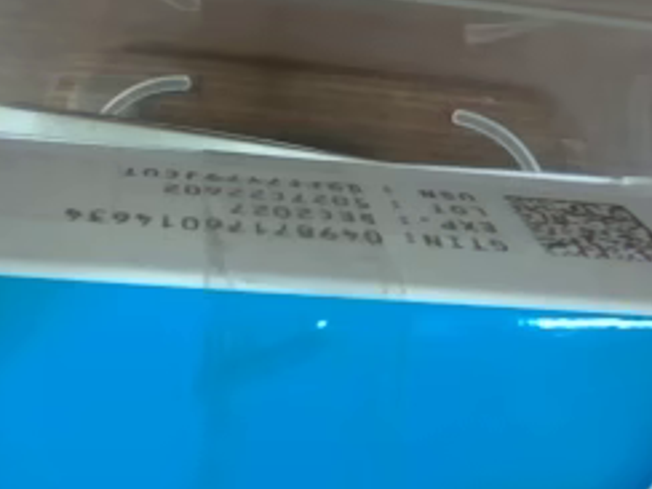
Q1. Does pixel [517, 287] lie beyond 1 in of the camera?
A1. yes

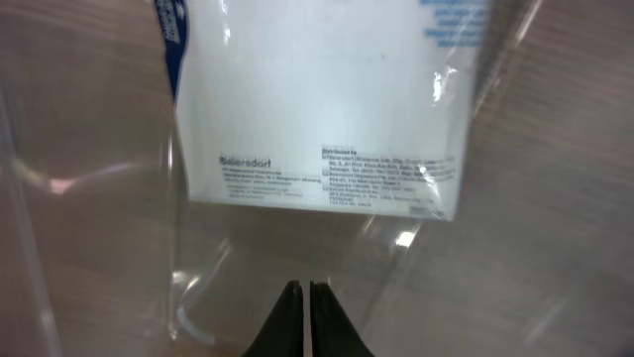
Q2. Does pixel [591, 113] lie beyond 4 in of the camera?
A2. yes

